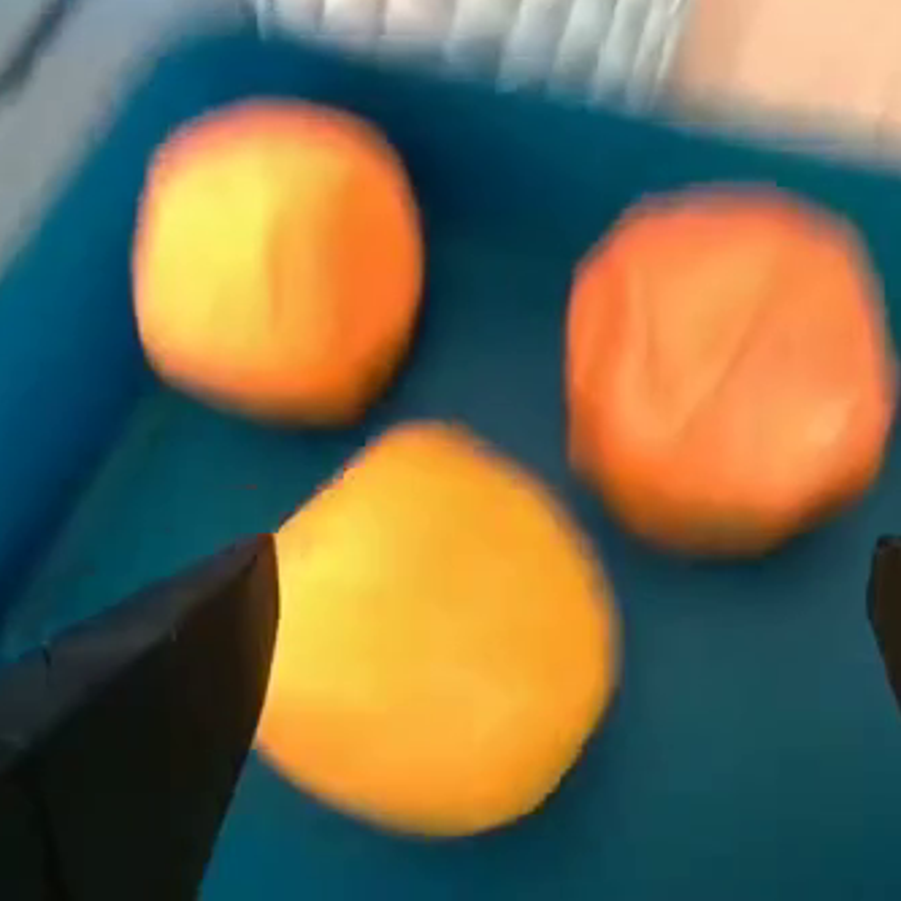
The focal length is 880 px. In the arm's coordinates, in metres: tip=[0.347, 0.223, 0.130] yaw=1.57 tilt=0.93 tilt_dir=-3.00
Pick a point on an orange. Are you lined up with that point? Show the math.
Orange: pixel (277, 266)
Going straight down, the gripper lands at: (604, 715)
Offset right in the picture ≈ -0.067 m
Offset up in the picture ≈ 0.098 m
Picture right, in the arm's axes = (cos(yaw), sin(yaw)) = (cos(1.57), sin(1.57)) = (0.001, 1.000)
Picture up, in the arm's axes = (-sin(yaw), cos(yaw)) = (-1.000, 0.001)
Move = offset right × picture right + offset up × picture up = -0.067 × (0.001, 1.000) + 0.098 × (-1.000, 0.001) = (-0.098, -0.067) m
Goal = tip + move = (0.347, 0.223) + (-0.098, -0.067) = (0.249, 0.156) m
Length of the move = √((-0.098)² + (-0.067)²) = 0.119 m
Lined up (within 0.02 m)? 0.119 ≥ 0.02, so no
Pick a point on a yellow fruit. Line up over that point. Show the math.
Yellow fruit: pixel (447, 642)
Going straight down, the gripper lands at: (604, 715)
Offset right in the picture ≈ -0.026 m
Offset up in the picture ≈ 0.008 m
Picture right, in the arm's axes = (cos(yaw), sin(yaw)) = (cos(1.57), sin(1.57)) = (0.001, 1.000)
Picture up, in the arm's axes = (-sin(yaw), cos(yaw)) = (-1.000, 0.001)
Move = offset right × picture right + offset up × picture up = -0.026 × (0.001, 1.000) + 0.008 × (-1.000, 0.001) = (-0.008, -0.026) m
Goal = tip + move = (0.347, 0.223) + (-0.008, -0.026) = (0.339, 0.197) m
Length of the move = √((-0.008)² + (-0.026)²) = 0.027 m
Lined up before moving (within 0.02 m)? 0.027 ≥ 0.02, so no
